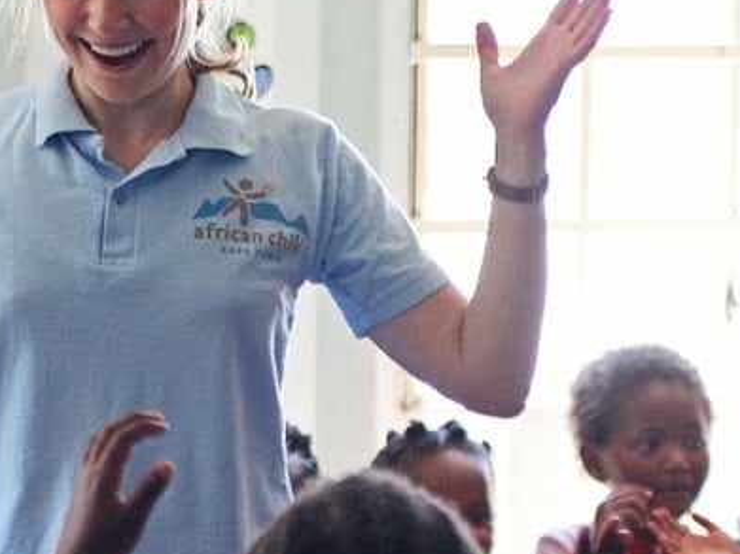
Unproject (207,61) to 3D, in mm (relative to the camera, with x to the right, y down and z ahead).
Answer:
(-146, -193, 1979)

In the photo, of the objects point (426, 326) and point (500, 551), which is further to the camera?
point (500, 551)

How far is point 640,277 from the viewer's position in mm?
4030

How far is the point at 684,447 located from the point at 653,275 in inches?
45.2

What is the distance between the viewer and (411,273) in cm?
191

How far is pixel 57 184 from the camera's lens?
5.97ft

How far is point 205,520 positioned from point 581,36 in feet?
1.77

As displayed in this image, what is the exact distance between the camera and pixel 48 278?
178 cm

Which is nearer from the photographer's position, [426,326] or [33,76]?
[426,326]

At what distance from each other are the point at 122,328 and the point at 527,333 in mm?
342

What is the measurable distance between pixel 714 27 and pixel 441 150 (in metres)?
0.56

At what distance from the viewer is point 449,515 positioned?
1.41 meters

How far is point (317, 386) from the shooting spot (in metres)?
3.70

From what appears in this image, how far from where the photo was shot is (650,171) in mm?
4057

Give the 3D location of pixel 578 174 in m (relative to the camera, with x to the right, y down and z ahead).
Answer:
(0.37, -0.18, 4.00)

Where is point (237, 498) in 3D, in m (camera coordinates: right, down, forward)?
(-0.11, 0.18, 1.77)

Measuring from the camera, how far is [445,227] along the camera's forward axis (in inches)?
152

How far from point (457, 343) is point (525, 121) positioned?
0.65 ft

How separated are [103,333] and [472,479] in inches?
49.0

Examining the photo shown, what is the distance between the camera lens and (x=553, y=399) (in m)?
3.91
